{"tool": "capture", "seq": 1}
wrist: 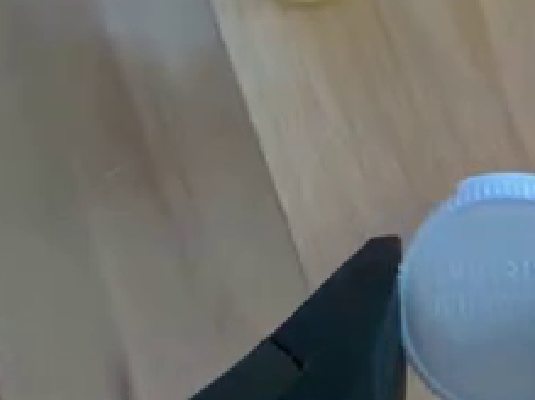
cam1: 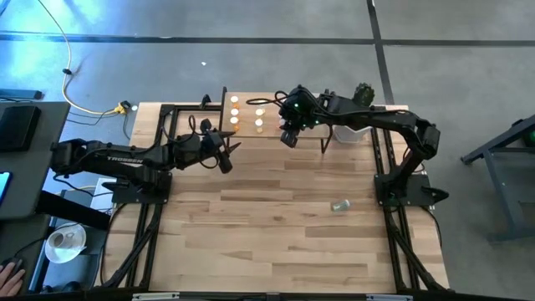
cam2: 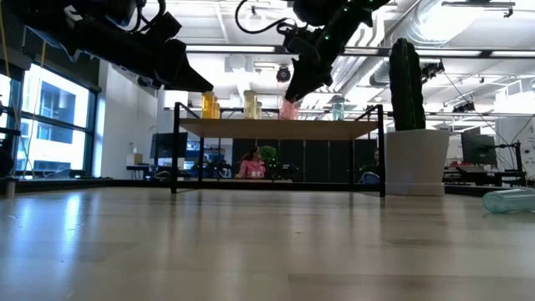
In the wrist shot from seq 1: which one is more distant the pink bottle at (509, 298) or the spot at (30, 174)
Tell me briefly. That's the spot at (30, 174).
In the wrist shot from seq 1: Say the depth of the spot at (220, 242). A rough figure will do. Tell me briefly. I'd say 31 cm.
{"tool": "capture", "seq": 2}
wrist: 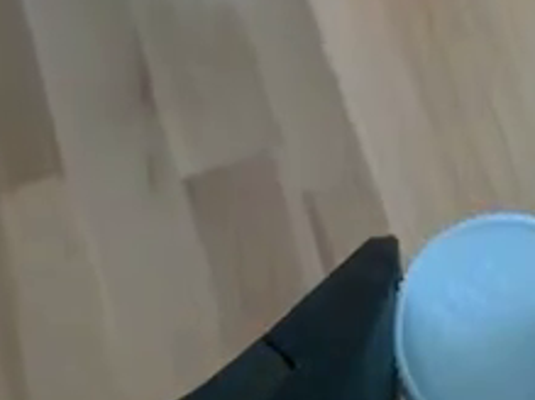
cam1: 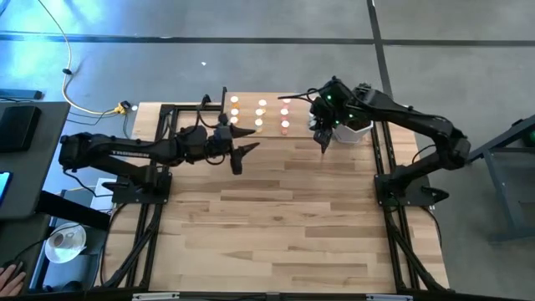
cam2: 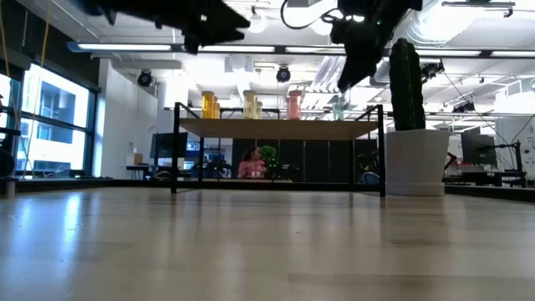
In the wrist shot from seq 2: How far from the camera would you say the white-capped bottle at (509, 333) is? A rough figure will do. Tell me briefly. About 9 cm.
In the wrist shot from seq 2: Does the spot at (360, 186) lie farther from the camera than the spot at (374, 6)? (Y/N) Y
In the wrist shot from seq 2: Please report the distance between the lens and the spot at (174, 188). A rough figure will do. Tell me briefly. Somewhere near 34 cm.
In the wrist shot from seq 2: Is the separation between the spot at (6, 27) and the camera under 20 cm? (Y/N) N
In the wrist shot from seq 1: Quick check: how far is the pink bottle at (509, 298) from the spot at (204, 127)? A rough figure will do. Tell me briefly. Best guess: 24 cm.
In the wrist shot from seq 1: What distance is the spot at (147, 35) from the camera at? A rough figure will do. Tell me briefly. I'd estimate 34 cm.
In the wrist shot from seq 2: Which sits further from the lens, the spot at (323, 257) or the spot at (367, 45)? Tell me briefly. The spot at (323, 257) is further.
